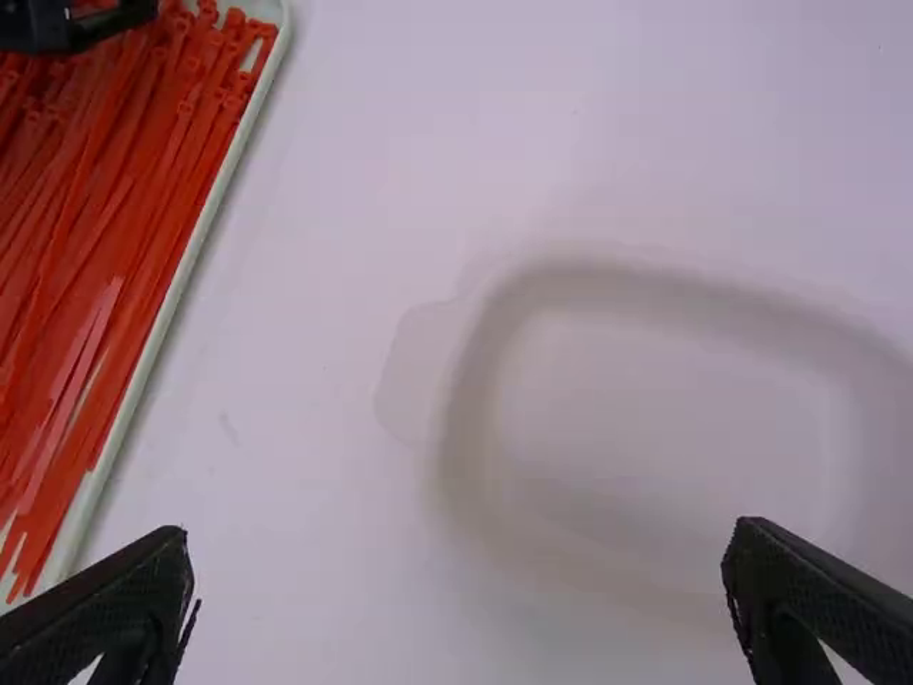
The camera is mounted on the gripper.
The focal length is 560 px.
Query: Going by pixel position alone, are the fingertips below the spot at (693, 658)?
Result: No
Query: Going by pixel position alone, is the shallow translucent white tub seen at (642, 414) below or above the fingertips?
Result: Above
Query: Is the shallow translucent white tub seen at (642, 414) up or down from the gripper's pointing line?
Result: Down
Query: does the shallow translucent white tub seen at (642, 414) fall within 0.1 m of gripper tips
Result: No
